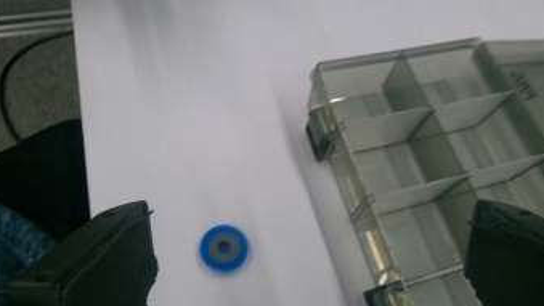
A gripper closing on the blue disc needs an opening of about 2.8 cm.
